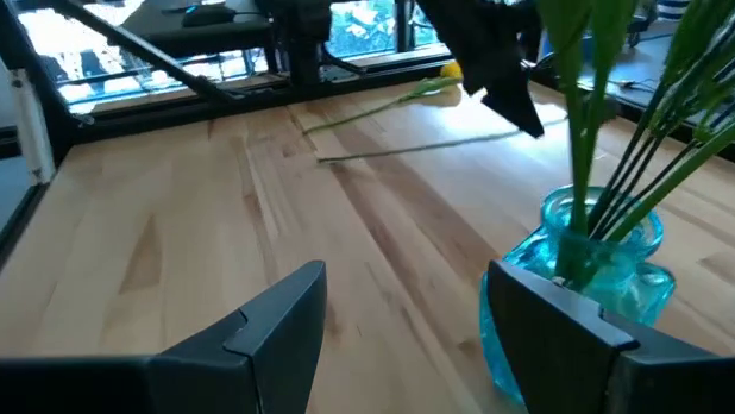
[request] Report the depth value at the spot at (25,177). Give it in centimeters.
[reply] Maybe 48.9 centimeters.
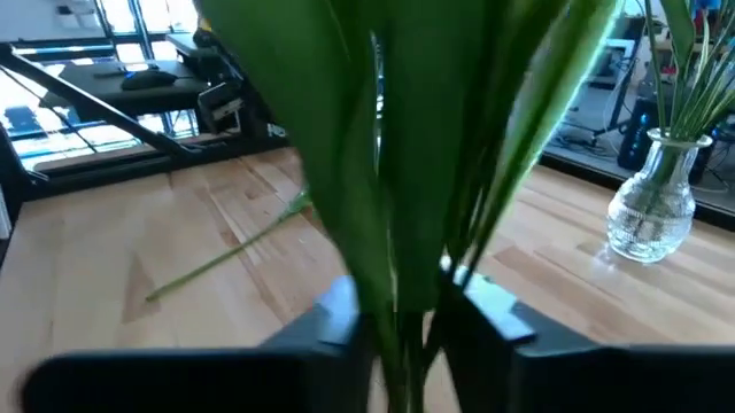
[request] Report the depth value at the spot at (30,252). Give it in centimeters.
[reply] Maybe 42.9 centimeters.
